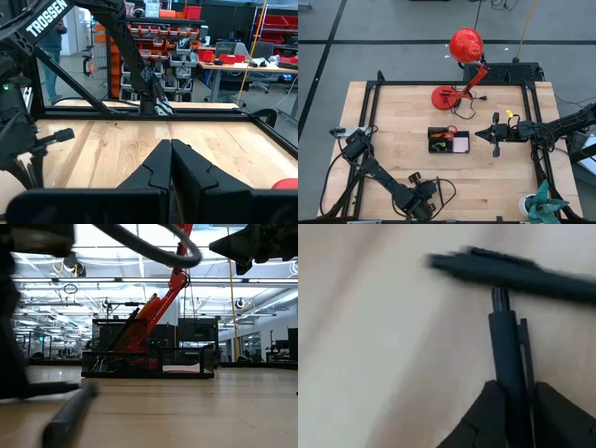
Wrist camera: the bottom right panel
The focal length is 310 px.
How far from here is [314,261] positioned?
0.487 ft

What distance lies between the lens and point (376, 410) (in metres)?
0.128

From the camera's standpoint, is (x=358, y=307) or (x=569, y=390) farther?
(x=358, y=307)

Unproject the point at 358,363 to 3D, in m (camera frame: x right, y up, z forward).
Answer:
(-0.036, -0.012, 0.134)

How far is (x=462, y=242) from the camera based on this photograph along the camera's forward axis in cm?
13.0

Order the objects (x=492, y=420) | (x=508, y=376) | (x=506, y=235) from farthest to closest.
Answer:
(x=506, y=235) → (x=508, y=376) → (x=492, y=420)

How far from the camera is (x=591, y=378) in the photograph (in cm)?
10.7

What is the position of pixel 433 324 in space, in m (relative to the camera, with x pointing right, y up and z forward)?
(-0.005, 0.005, 0.128)

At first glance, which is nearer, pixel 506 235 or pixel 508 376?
pixel 508 376

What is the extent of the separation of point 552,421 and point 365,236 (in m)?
0.115

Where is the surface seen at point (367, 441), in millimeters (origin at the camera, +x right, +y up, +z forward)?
(-32, -43, 127)

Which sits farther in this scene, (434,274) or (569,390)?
(434,274)

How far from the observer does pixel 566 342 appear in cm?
11.2

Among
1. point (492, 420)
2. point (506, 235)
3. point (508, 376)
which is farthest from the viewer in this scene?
point (506, 235)

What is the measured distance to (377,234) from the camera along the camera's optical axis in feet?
0.466

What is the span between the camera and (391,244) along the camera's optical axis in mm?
139

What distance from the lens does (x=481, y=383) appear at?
118 mm

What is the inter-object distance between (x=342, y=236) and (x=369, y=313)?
0.040m

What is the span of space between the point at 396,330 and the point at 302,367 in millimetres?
45

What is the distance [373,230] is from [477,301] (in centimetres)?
5.9

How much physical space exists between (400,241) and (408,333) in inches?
1.64

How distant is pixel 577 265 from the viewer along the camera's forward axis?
115 millimetres
